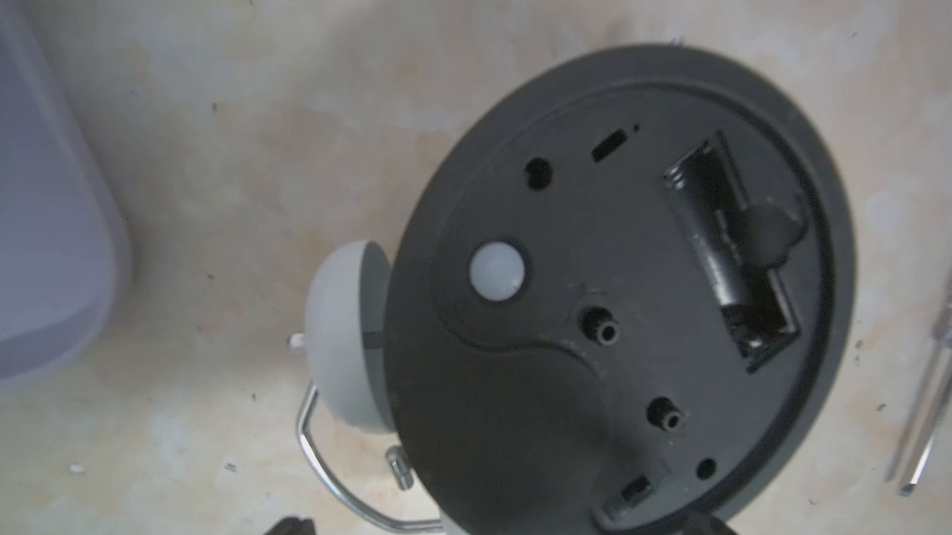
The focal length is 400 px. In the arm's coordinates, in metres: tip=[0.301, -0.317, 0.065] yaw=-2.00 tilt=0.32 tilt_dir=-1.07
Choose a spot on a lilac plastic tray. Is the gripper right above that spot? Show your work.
Lilac plastic tray: at (16, 241)
Going straight down, the gripper lands at: (485, 525)
Gap right in the picture ≈ -0.116 m
Gap up in the picture ≈ 0.064 m
Picture right, in the arm's axes = (cos(yaw), sin(yaw)) = (cos(-2.00), sin(-2.00)) = (-0.416, -0.909)
Picture up, in the arm's axes = (-sin(yaw), cos(yaw)) = (0.909, -0.416)
Move = gap right · picture right + gap up · picture up = -0.116 · (-0.416, -0.909) + 0.064 · (0.909, -0.416) = (0.106, 0.079) m
Target = tip + move = (0.301, -0.317) + (0.106, 0.079) = (0.407, -0.238) m
Distance to move = √(0.106² + 0.079²) = 0.132 m
Lined up (within 0.02 m)? 0.132 ≥ 0.02, so no
